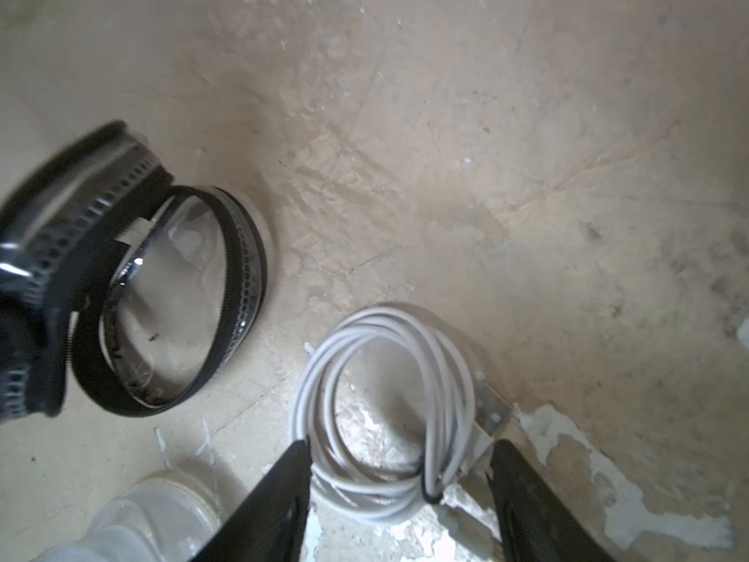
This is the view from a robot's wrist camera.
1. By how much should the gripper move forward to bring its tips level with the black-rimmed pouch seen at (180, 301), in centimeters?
6.6 centimeters
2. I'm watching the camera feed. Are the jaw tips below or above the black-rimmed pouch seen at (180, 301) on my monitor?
below
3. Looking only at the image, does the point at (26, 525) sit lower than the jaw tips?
yes
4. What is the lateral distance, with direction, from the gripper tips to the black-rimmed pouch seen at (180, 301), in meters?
0.105 meters left
